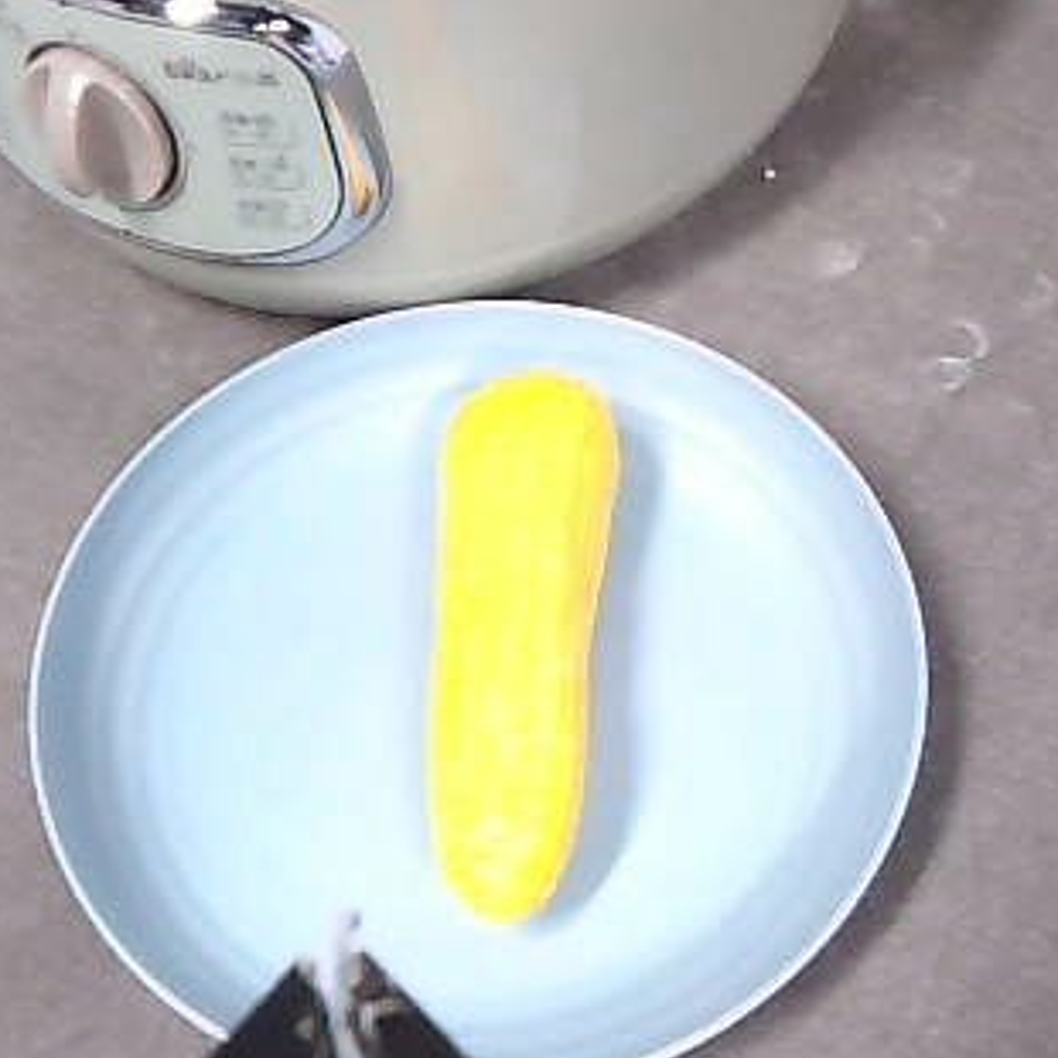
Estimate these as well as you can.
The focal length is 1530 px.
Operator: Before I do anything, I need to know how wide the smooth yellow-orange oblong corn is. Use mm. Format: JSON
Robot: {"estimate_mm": 33}
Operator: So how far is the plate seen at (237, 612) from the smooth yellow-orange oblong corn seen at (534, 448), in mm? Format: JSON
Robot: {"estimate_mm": 84}
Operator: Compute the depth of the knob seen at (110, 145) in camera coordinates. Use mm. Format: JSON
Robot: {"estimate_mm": 344}
